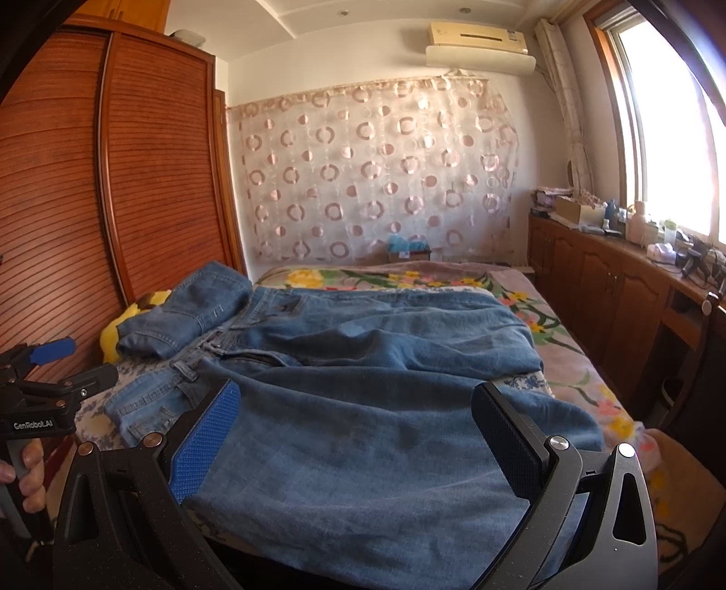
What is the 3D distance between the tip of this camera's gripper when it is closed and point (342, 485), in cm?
11.6

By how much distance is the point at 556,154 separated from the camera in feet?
5.299

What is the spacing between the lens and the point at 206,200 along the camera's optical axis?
119.3 cm

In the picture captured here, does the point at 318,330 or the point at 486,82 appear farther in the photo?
the point at 486,82

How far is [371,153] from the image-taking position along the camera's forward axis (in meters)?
1.923

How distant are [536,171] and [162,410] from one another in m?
2.524

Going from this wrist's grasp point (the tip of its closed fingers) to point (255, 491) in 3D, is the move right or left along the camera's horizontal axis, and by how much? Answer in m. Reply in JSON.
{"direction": "left", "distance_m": 0.076}

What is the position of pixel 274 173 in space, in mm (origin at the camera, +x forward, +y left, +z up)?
(2077, 670, 1058)

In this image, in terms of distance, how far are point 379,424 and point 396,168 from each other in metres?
2.077

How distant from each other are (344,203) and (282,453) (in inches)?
82.98

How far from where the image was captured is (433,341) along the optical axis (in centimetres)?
34.2

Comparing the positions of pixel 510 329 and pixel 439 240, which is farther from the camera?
pixel 439 240

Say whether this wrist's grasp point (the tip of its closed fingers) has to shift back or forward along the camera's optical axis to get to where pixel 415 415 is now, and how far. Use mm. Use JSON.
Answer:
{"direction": "forward", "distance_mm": 91}

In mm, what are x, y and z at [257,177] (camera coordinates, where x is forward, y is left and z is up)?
(2108, 825, 1045)

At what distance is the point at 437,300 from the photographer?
1.499ft

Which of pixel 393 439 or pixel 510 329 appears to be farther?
pixel 510 329

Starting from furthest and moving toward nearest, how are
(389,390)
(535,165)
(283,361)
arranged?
1. (535,165)
2. (283,361)
3. (389,390)

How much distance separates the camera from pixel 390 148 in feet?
6.195

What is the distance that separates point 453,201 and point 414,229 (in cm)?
39.1

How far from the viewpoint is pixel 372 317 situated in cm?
38.7

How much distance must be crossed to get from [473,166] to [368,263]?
116.3cm

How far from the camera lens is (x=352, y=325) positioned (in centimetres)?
36.6

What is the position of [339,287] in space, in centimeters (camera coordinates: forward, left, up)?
(131.2, 7.5, 6.1)

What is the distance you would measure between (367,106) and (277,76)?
33.69 inches

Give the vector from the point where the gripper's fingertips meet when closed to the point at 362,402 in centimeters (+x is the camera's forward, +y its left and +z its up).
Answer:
(12.2, -0.6, -5.9)

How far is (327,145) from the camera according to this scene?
1.935 m

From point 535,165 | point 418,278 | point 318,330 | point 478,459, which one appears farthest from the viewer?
point 535,165
